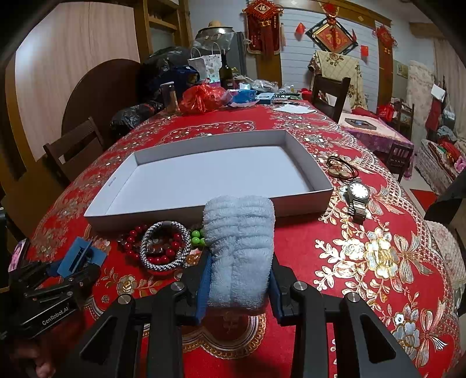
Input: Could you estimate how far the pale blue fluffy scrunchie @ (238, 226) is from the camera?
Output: 11.2 centimeters.
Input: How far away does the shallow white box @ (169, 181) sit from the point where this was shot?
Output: About 29.0 centimeters from the camera.
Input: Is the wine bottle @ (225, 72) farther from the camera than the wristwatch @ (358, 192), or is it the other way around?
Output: Looks like the wine bottle.
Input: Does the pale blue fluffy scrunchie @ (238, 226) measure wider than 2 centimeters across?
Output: Yes.
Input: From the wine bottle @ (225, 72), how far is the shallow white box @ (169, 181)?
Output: ~88.4 centimeters
